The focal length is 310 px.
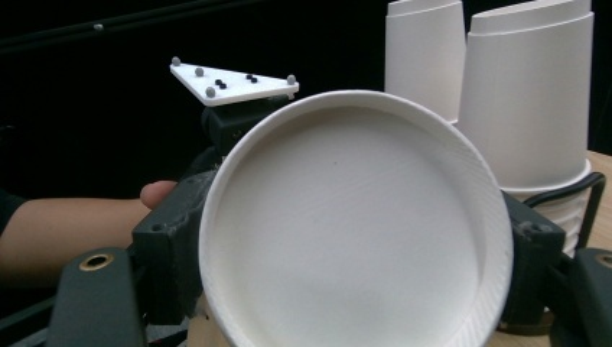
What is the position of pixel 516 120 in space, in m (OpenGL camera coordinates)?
(0.131, 0.032, -0.193)

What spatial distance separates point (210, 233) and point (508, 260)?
0.07 m

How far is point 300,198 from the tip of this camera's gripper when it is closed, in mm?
33

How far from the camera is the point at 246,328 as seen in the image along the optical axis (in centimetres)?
7.3

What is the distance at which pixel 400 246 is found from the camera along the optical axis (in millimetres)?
80

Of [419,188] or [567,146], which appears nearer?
[419,188]

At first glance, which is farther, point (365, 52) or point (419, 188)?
point (365, 52)

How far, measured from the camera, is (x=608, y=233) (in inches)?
12.51

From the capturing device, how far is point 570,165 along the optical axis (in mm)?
197

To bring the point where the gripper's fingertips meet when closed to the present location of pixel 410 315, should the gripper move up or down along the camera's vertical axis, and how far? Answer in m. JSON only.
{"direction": "down", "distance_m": 0.029}

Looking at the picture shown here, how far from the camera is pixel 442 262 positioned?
0.259ft

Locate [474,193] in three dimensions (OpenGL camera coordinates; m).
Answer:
(0.042, -0.005, -0.077)

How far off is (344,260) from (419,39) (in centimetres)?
24.9

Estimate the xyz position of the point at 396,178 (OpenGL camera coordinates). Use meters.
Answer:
(0.024, -0.001, -0.082)

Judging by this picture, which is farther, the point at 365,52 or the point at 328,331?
the point at 365,52

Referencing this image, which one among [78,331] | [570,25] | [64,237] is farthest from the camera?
[64,237]

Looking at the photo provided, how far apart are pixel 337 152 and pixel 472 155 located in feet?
0.11

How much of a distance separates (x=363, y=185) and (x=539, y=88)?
167 mm

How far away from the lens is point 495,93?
0.20 m

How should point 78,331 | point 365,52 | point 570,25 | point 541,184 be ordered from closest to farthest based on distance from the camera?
point 78,331, point 570,25, point 541,184, point 365,52

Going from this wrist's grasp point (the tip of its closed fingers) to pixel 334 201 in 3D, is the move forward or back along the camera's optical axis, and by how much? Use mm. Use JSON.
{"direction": "back", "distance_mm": 32}

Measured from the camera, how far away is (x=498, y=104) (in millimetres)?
197

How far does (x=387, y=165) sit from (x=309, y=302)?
1.57 inches

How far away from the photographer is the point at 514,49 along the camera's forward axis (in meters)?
0.18

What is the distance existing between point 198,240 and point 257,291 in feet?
0.06

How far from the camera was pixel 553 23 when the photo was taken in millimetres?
170

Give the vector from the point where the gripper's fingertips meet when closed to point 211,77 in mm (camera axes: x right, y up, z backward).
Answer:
(-69, 68, -90)
